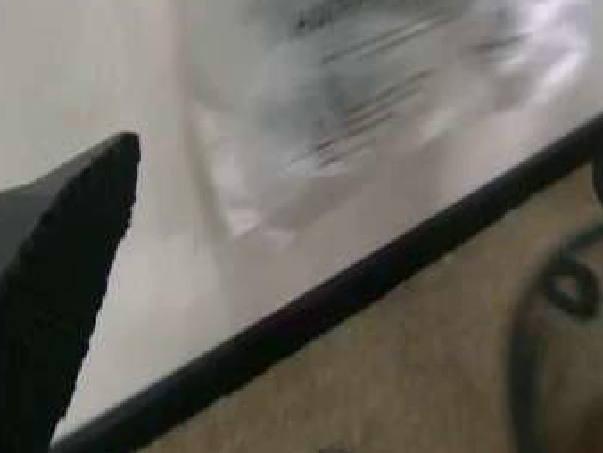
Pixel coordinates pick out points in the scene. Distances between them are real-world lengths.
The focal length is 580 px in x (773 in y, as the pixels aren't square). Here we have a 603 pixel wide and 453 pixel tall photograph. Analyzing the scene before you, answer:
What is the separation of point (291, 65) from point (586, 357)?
412 mm

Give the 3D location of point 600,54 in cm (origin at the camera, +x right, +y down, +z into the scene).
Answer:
(37.0, -15.9, 69.2)

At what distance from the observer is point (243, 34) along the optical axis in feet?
1.26

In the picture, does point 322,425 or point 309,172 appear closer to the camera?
point 309,172

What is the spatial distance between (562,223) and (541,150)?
73 mm

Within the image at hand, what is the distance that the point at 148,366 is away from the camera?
0.54 meters

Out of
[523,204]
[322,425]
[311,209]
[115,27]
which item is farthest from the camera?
[523,204]

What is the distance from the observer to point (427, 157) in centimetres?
60.5

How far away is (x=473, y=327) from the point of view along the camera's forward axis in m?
0.64

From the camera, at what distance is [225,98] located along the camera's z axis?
1.295 feet

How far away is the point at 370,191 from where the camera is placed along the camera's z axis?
585 mm

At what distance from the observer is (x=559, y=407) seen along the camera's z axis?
1.900ft

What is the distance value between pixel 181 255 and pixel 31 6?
0.658 feet

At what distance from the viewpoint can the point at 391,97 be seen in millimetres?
450

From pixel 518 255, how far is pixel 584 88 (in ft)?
0.60

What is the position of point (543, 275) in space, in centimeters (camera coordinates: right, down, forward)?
(28.1, 4.2, 67.0)

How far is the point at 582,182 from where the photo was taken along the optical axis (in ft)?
2.47

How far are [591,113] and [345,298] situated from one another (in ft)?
1.29

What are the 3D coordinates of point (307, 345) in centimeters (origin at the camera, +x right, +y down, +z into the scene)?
(0.8, 9.2, 62.3)

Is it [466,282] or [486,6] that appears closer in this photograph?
[486,6]

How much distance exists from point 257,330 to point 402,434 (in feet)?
0.52

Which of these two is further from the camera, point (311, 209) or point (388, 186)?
point (388, 186)

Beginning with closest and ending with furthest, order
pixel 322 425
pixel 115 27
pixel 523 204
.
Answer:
pixel 115 27, pixel 322 425, pixel 523 204
